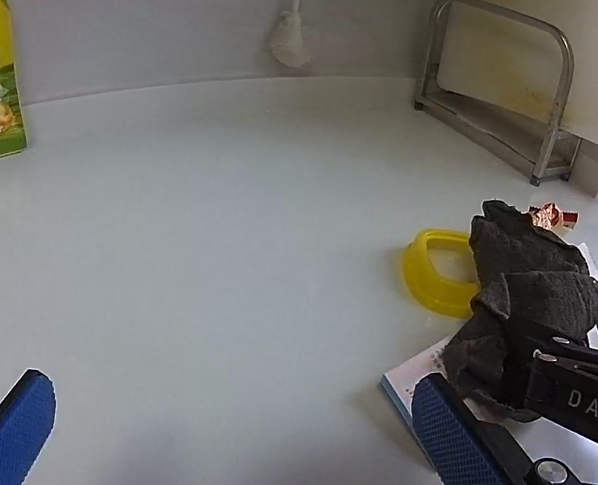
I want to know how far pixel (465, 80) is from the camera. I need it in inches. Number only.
19.7
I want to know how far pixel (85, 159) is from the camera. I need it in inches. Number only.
14.2
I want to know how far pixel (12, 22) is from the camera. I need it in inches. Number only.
12.5
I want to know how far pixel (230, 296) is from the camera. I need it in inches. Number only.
9.7
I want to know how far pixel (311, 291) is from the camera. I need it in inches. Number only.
10.2
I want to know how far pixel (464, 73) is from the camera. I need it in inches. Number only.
19.7
